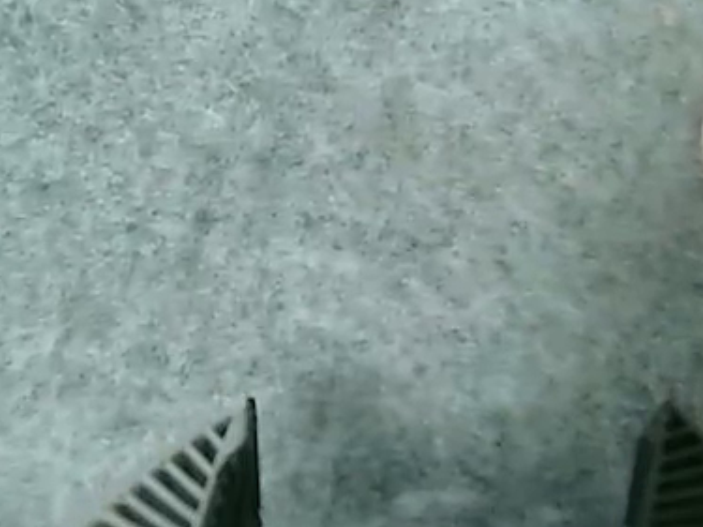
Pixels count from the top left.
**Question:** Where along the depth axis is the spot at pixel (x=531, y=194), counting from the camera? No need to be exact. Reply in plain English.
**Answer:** It's roughly 14cm from the lens.

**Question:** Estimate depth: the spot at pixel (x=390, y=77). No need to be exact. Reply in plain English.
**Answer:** About 15cm from the camera.

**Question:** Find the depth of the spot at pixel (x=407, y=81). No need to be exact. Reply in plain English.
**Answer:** That's 15cm.

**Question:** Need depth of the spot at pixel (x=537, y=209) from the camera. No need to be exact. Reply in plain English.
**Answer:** It's 14cm away.

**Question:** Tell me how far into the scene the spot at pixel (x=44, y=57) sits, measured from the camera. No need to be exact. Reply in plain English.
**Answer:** The camera is 15cm from the spot at pixel (x=44, y=57).

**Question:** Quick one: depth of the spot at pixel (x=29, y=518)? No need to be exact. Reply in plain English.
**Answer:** It's 13cm away.

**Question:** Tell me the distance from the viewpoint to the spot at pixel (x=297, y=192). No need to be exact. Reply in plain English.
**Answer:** Its depth is about 14cm.

